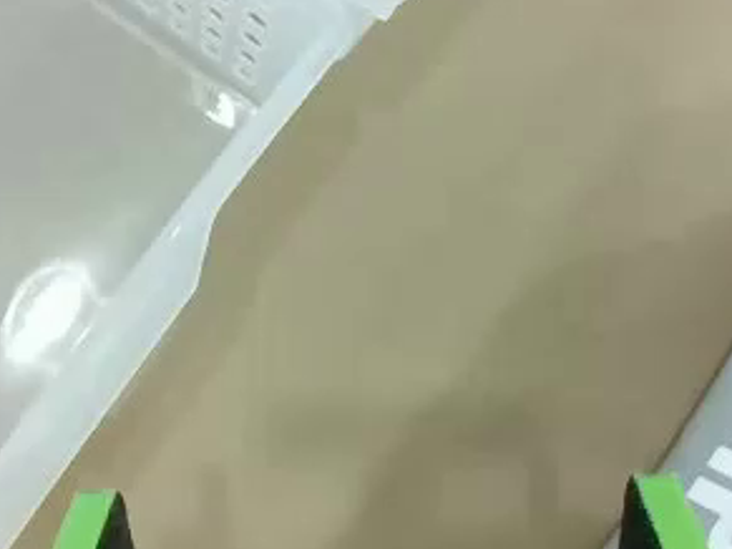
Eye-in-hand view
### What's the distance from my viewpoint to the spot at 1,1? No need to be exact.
The spot at 1,1 has a depth from the camera of 0.26 m.

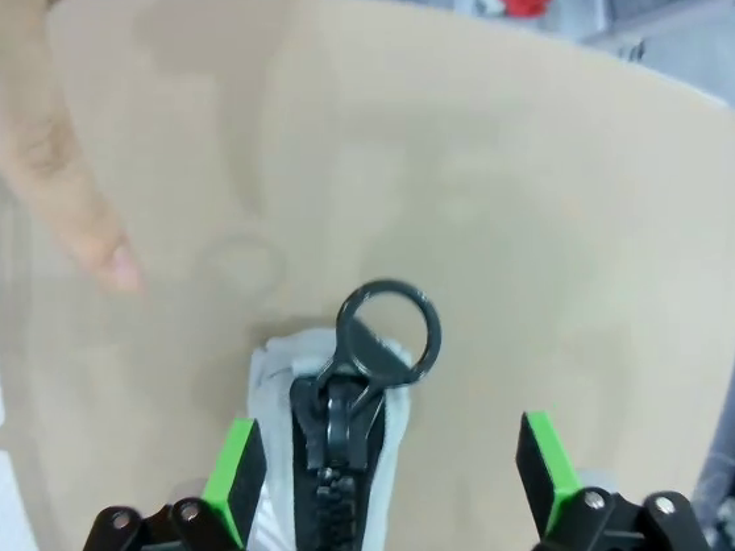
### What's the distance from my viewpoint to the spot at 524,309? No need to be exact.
The spot at 524,309 has a depth from the camera of 0.25 m.

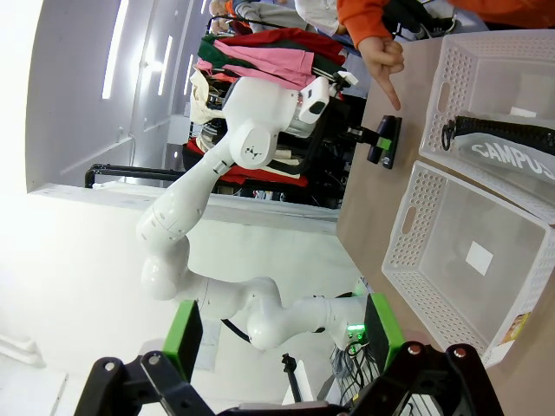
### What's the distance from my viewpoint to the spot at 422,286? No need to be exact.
The spot at 422,286 has a depth from the camera of 0.50 m.

